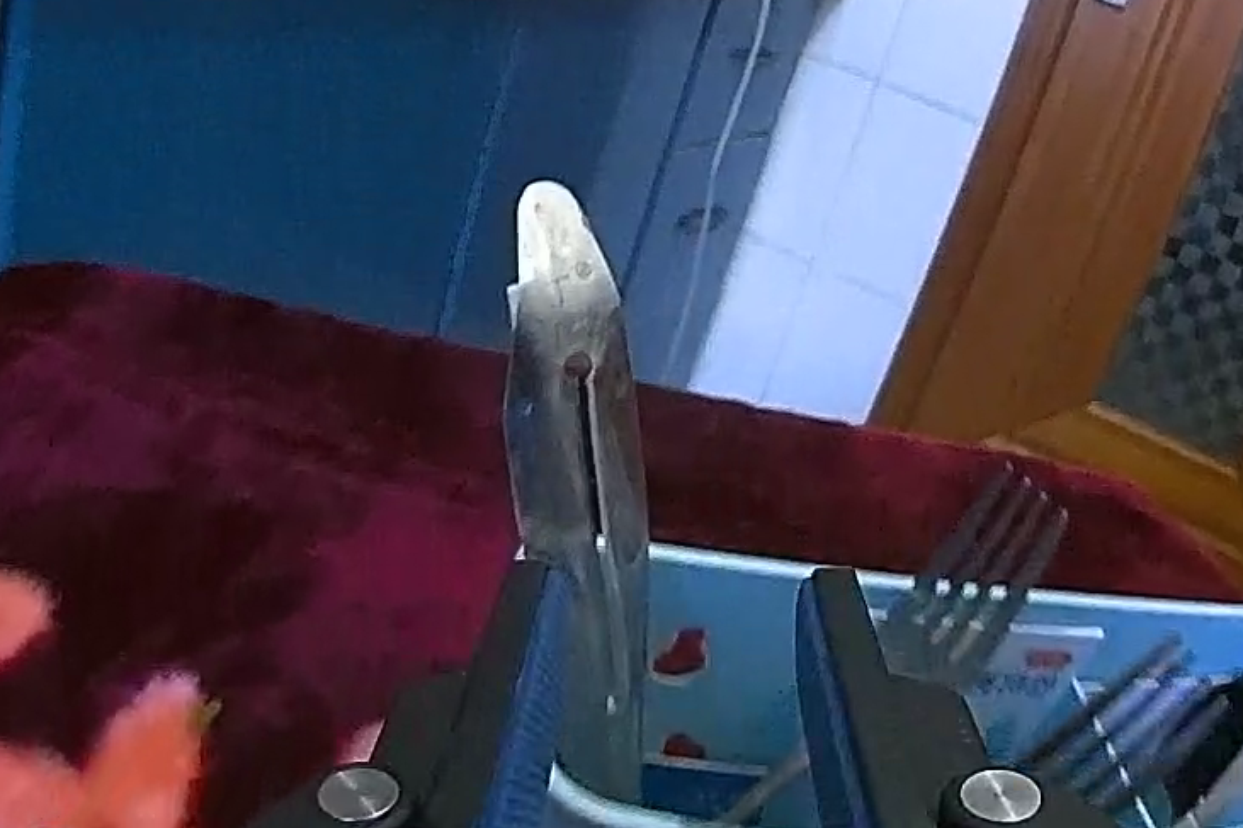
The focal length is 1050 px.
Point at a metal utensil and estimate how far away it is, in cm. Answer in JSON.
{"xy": [577, 475], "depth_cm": 14.8}
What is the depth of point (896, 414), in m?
1.589
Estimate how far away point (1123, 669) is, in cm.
21.4
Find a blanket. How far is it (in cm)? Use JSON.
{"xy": [152, 573], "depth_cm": 27.3}
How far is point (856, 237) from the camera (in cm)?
157.2
